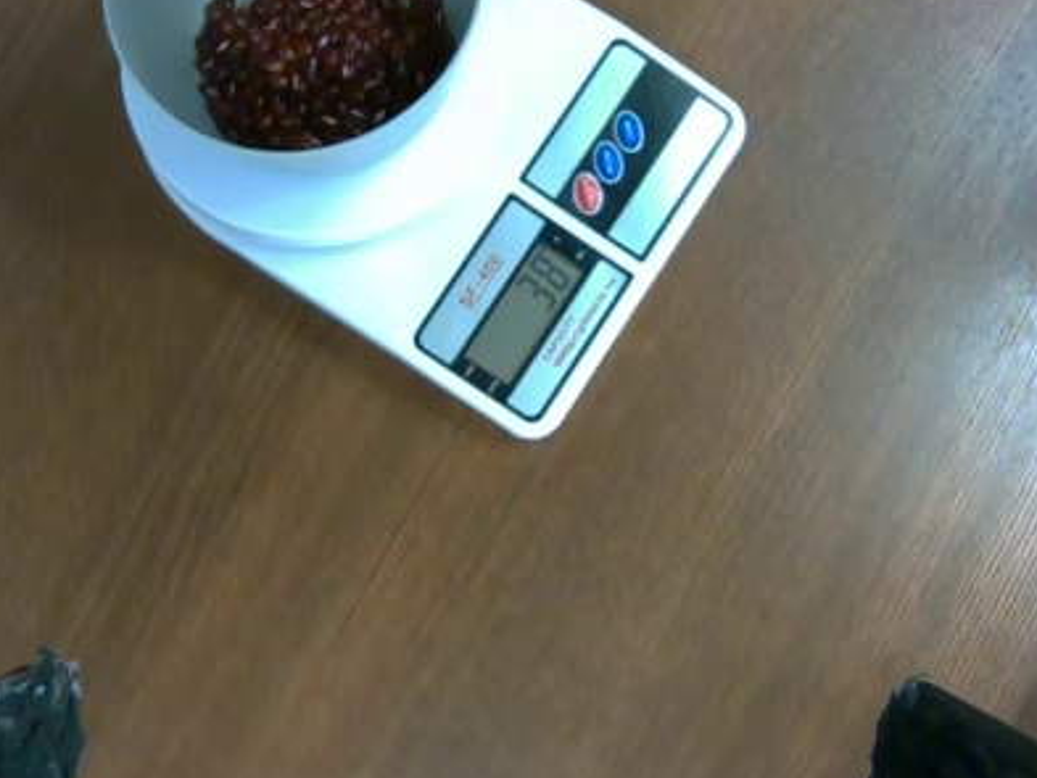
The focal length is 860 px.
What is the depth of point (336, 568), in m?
0.329
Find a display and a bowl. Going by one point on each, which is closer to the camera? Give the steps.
Display: at (547, 278), depth ≈ 32.0 cm
Bowl: at (154, 1), depth ≈ 28.3 cm
Comparison: 28.3 < 32.0
Closer to the camera: bowl
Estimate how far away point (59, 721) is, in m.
0.091
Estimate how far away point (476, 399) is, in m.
0.316
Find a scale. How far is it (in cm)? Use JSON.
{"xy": [481, 249], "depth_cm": 31.9}
